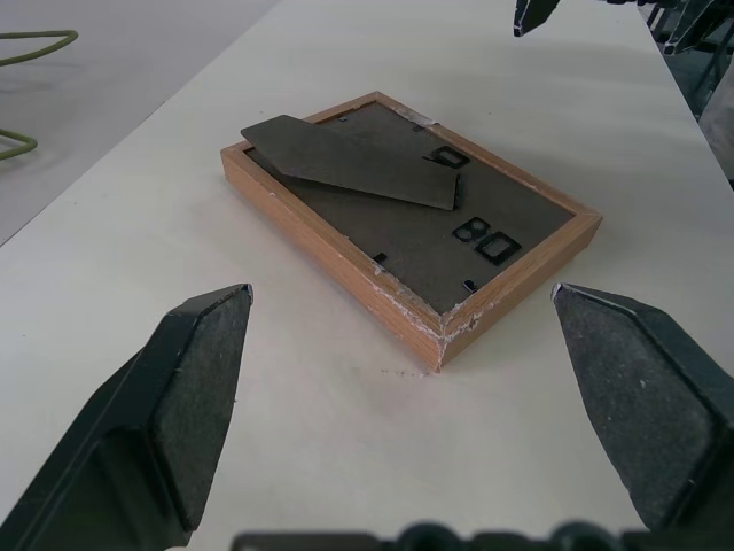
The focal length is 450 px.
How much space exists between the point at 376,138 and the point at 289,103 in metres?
0.10

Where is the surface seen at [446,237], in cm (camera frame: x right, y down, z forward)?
(3.6, -1.8, 20.3)

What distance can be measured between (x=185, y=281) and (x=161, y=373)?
5.79 inches

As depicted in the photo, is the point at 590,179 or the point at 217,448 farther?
the point at 590,179

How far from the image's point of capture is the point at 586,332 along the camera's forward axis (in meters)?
0.09

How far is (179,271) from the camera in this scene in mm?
207

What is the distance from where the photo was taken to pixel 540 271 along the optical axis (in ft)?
0.65

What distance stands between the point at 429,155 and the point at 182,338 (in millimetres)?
201

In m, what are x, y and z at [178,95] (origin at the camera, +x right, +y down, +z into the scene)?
(-0.134, -0.130, 0.321)

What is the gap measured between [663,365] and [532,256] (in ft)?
0.43

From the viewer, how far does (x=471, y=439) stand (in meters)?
0.16

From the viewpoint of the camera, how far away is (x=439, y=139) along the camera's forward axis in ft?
0.85

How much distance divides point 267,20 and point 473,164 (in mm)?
304

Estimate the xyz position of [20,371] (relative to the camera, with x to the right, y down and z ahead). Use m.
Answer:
(-0.130, 0.035, 0.168)

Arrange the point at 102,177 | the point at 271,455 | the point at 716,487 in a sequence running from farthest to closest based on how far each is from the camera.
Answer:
the point at 102,177 > the point at 271,455 > the point at 716,487

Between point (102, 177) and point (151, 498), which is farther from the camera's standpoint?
point (102, 177)

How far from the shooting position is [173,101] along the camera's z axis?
0.31 meters

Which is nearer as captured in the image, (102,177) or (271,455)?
(271,455)

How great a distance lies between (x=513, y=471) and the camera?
0.15m

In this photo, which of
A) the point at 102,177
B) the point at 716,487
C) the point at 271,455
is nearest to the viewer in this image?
the point at 716,487

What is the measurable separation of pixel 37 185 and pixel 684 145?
0.40m

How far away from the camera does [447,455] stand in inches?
6.08

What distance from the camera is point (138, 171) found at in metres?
0.26
